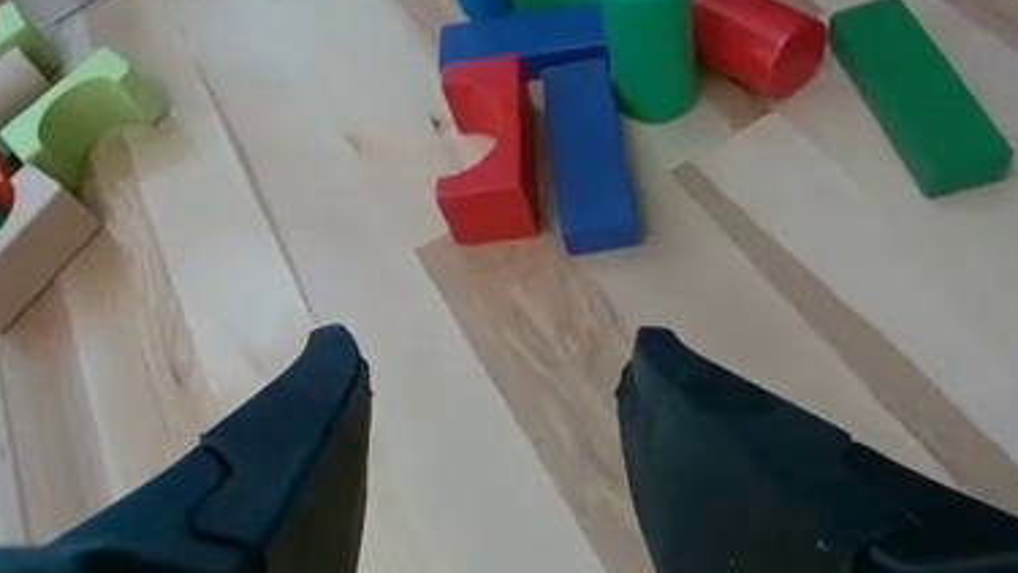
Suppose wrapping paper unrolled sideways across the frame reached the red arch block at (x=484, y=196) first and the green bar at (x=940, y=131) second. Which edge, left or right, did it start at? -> left
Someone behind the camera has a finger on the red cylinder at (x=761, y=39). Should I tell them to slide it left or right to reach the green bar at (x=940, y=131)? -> right
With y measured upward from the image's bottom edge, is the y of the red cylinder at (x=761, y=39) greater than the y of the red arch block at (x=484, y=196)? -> yes
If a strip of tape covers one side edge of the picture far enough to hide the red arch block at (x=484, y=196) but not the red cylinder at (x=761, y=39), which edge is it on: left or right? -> left
